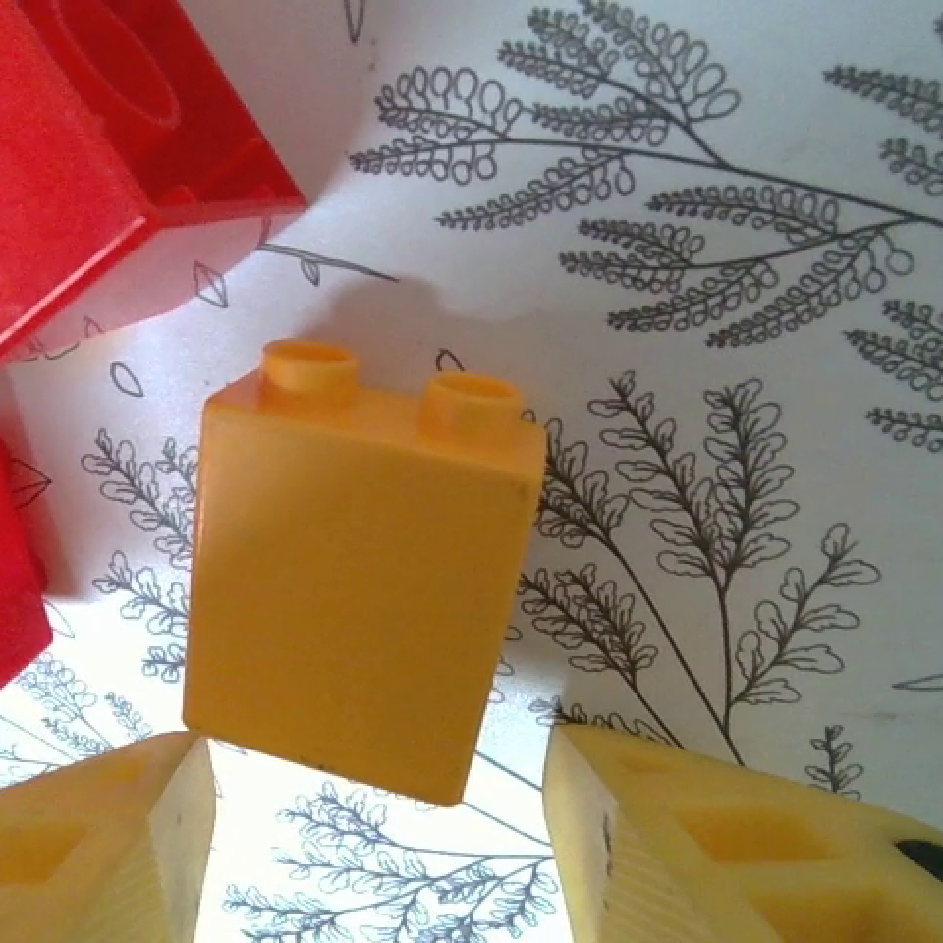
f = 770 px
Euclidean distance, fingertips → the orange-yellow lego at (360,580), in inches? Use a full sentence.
Measured from the fingertips, the orange-yellow lego at (360,580) is 1.4 in away.
